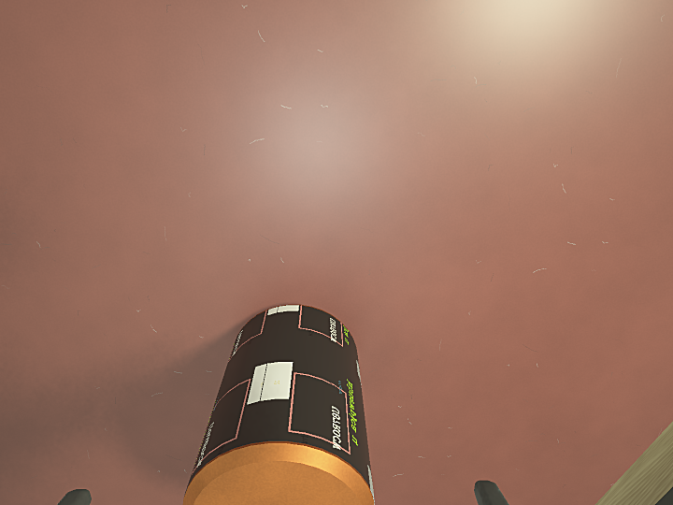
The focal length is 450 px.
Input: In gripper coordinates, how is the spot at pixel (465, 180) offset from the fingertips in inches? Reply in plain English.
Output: Using the gripper's own axes, the move from the fingertips to the spot at pixel (465, 180) is 3.2in to the right, 1.0in up and 6.5in forward.
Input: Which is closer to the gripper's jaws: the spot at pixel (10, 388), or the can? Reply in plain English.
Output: Checking the spot at pixel (10, 388) against the can, the one nearer my gripper is the can.
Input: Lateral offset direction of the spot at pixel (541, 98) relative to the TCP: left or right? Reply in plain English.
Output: The side of the gripper that the spot at pixel (541, 98) is on is the right.
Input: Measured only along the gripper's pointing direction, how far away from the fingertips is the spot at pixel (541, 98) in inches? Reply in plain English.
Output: The approach depth from the fingertips to the spot at pixel (541, 98) is about 6.5in.
